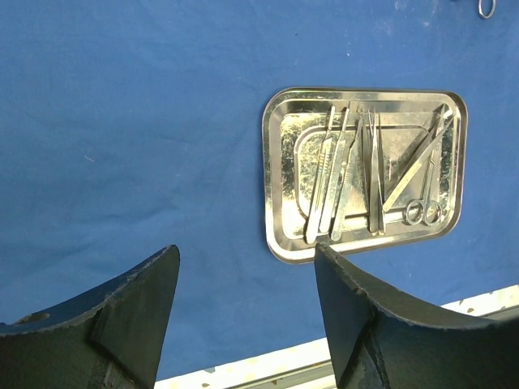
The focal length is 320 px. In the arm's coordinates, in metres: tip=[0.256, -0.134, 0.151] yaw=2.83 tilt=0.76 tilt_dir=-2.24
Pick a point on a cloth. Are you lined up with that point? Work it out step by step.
Cloth: at (122, 121)
Going straight down, the gripper lands at: (203, 203)
Offset right in the picture ~ -0.062 m
Offset up in the picture ~ 0.069 m
Picture right, in the arm's axes = (cos(yaw), sin(yaw)) = (cos(2.83), sin(2.83)) = (-0.952, 0.307)
Picture up, in the arm's axes = (-sin(yaw), cos(yaw)) = (-0.307, -0.952)
Move = offset right * picture right + offset up * picture up = -0.062 * (-0.952, 0.307) + 0.069 * (-0.307, -0.952) = (0.038, -0.085) m
New position = tip + move = (0.256, -0.134) + (0.038, -0.085) = (0.294, -0.219) m
Distance to move = sqrt(0.038**2 + (-0.085)**2) = 0.093 m
Lined up (within 0.02 m)? 0.093 >= 0.02, so no
